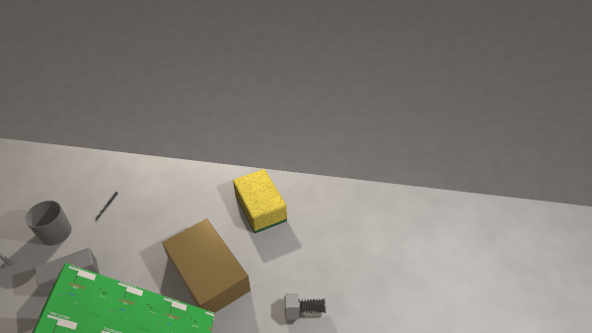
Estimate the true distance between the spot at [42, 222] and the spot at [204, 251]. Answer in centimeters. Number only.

28.6

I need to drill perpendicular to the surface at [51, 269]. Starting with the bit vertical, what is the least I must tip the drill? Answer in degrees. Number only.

0

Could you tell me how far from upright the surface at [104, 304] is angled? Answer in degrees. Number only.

55

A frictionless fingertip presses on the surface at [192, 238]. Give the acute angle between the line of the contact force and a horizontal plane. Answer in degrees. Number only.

90

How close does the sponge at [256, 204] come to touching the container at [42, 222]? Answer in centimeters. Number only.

26.4

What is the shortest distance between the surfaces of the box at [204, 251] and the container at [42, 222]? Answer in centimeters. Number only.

16.9

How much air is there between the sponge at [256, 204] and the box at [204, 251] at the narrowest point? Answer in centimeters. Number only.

5.7

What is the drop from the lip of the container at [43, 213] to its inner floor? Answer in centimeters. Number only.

4.5

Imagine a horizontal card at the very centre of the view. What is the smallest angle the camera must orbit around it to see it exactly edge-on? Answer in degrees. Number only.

46

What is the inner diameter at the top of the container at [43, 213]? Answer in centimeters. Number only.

5.0

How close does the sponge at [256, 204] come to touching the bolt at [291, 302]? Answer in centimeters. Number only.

12.0

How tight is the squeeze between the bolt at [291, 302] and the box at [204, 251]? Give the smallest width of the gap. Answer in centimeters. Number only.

5.0

